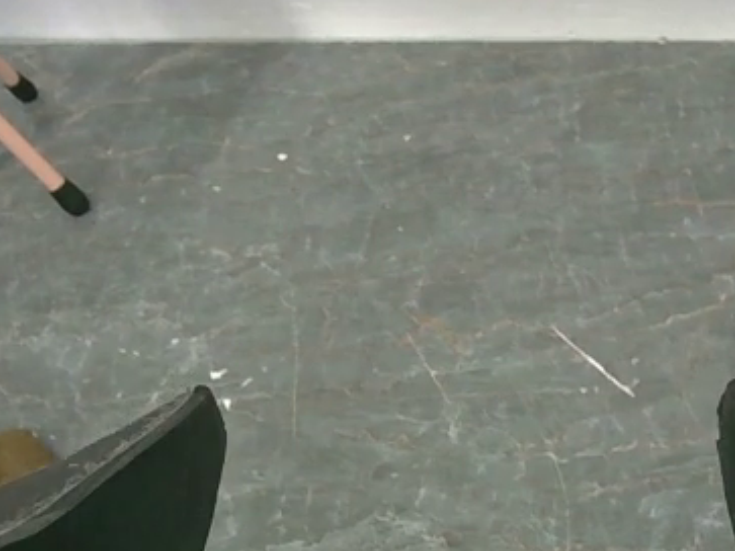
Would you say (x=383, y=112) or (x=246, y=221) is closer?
(x=246, y=221)

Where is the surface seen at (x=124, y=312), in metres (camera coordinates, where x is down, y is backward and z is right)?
(0.026, -0.617, -0.162)

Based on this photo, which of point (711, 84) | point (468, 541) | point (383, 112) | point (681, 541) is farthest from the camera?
point (383, 112)

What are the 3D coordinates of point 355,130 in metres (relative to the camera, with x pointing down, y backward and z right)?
(-0.112, -0.689, -0.007)

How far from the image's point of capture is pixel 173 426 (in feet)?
0.425

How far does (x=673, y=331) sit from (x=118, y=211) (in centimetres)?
42.5

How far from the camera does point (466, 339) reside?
526mm

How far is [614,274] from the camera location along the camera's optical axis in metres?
0.529

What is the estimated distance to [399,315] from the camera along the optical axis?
0.553 metres

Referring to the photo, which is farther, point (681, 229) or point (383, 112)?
point (383, 112)

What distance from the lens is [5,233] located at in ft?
2.336

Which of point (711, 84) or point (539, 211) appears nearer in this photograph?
point (539, 211)

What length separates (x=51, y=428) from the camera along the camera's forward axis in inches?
22.23

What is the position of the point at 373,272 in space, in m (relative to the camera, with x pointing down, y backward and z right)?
(-0.002, -0.582, 0.006)

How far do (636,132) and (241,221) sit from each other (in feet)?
0.953

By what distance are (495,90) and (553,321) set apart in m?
0.236

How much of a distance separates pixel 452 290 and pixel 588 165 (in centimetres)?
14.0

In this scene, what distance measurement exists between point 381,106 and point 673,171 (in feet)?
0.788

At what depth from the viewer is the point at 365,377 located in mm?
526

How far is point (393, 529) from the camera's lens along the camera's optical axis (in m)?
0.454

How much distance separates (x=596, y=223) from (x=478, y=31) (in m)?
0.258

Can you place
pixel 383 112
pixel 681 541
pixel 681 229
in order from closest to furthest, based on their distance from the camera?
pixel 681 541, pixel 681 229, pixel 383 112

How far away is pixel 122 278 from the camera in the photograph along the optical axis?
2.103 ft
